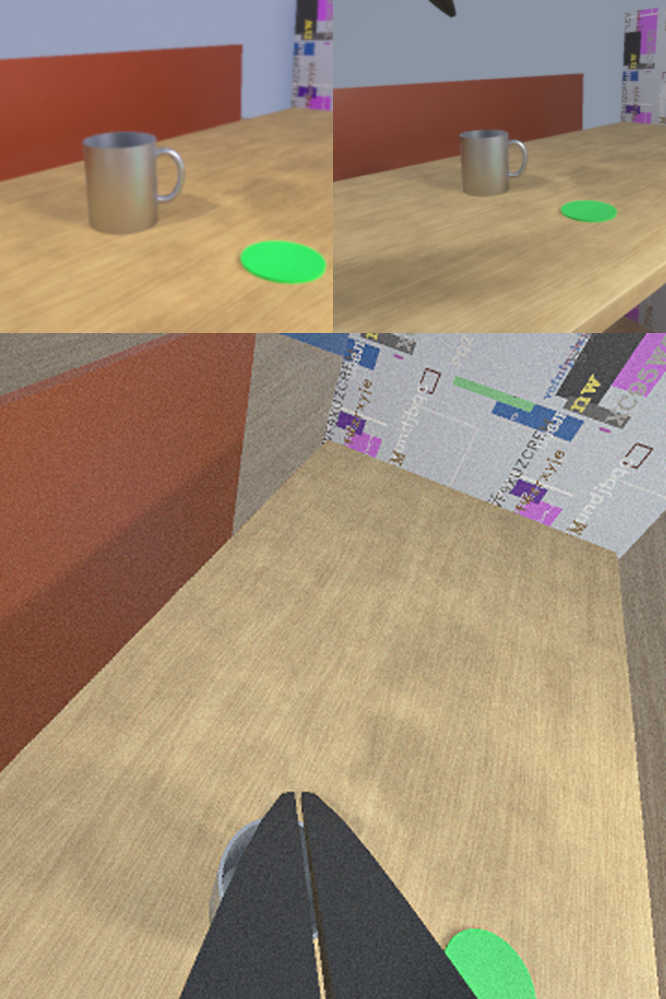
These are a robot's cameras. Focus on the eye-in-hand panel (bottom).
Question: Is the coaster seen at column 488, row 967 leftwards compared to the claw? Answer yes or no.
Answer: No.

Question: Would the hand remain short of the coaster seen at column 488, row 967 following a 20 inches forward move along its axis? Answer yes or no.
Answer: No.

